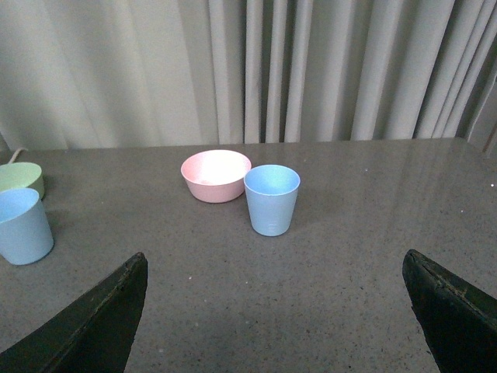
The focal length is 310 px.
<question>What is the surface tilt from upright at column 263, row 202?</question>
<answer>9 deg</answer>
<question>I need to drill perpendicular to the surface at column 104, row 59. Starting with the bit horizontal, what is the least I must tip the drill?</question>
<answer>5 deg</answer>
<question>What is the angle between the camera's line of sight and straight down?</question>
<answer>57 deg</answer>
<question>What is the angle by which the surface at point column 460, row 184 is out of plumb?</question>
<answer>90 deg</answer>
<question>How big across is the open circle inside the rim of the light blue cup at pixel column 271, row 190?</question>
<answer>7 cm</answer>
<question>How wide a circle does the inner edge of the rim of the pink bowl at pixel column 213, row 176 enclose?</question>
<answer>11 cm</answer>
